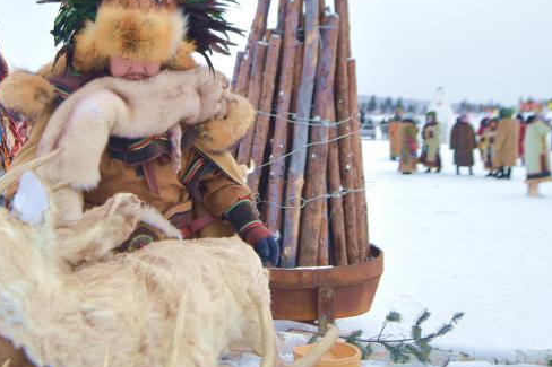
**Could you tell me how long the wooden bowl seen at (326, 290) is in the real world (m)?**
around 0.40 meters

**What depth does the camera see the dark glove seen at (253, 230) at (m)?**
around 1.72 meters

**From this vantage point, how far off is the wooden bowl seen at (326, 290) (m)?**
around 2.32 meters

